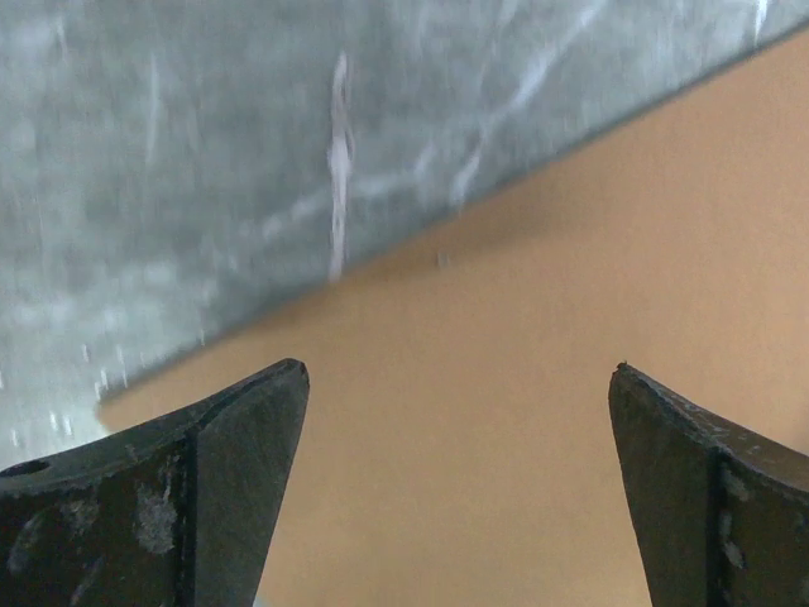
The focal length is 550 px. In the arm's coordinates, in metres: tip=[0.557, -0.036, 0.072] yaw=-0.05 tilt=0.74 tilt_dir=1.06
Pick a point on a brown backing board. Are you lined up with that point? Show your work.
Brown backing board: pixel (718, 252)
Where the gripper would land if lowered straight down: (407, 323)
Offset right in the picture ≈ 0.139 m
Offset up in the picture ≈ 0.021 m
Picture right, in the arm's axes = (cos(yaw), sin(yaw)) = (cos(-0.05), sin(-0.05)) = (0.999, -0.050)
Picture up, in the arm's axes = (-sin(yaw), cos(yaw)) = (0.050, 0.999)
Move = offset right × picture right + offset up × picture up = 0.139 × (0.999, -0.050) + 0.021 × (0.050, 0.999) = (0.140, 0.014) m
New position = tip + move = (0.557, -0.036) + (0.140, 0.014) = (0.697, -0.022) m
Distance to move = √(0.140² + 0.014²) = 0.141 m
Lined up (within 0.02 m)? 0.141 ≥ 0.02, so no
